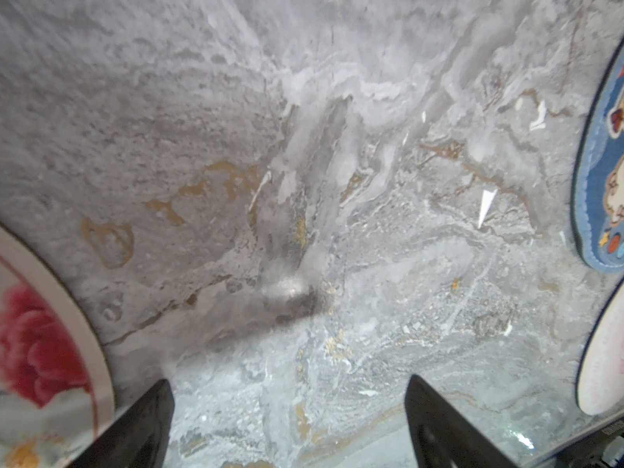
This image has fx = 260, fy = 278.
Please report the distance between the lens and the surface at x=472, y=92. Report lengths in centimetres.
12.0cm.
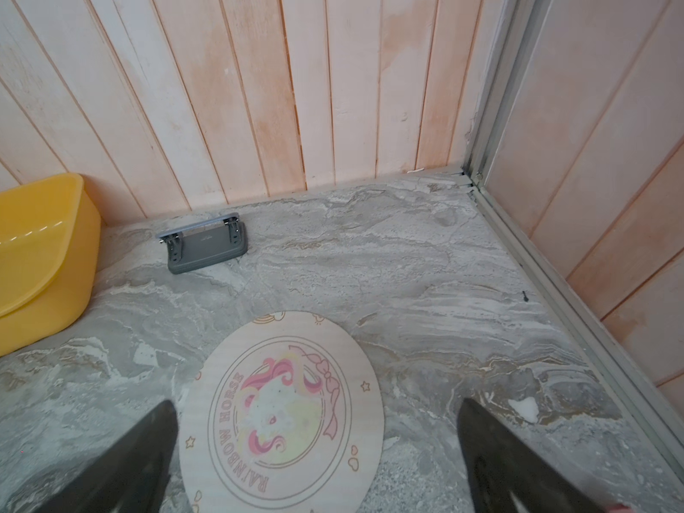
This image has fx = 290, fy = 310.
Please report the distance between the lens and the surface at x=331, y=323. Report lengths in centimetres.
30.9cm.
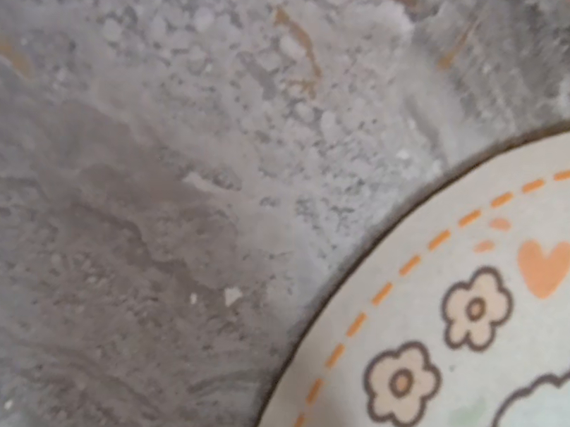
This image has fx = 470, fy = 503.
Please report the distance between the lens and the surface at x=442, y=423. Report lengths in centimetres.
10.8cm.
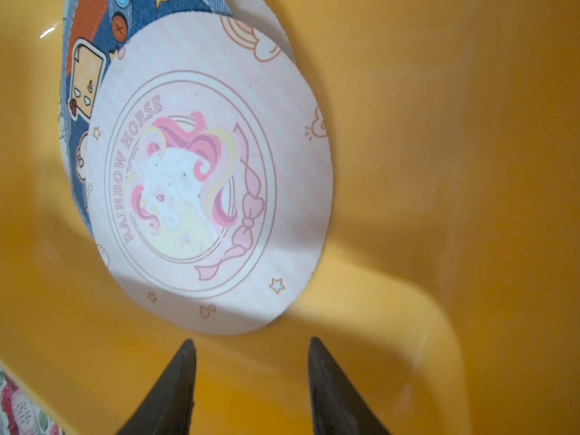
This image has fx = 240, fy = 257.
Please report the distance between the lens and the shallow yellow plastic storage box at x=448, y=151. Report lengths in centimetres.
11.0cm.
